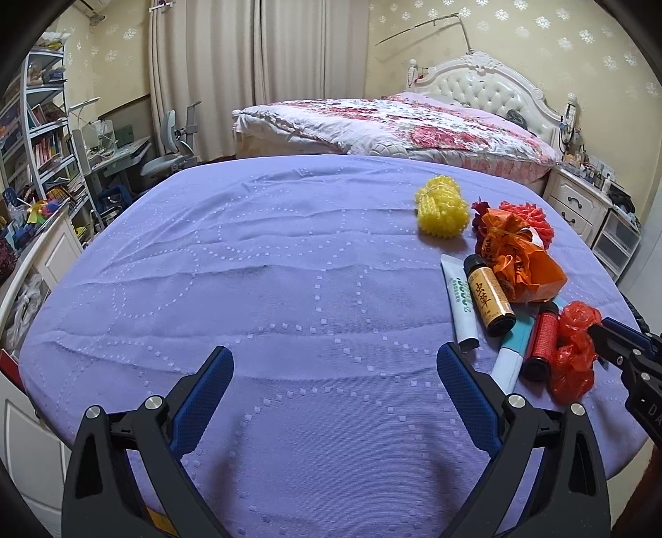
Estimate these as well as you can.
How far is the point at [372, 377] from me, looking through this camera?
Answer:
It's roughly 137 millimeters from the lens.
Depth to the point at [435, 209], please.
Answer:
Depth: 223 millimeters.
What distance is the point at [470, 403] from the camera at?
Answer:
It's about 75 millimeters away.
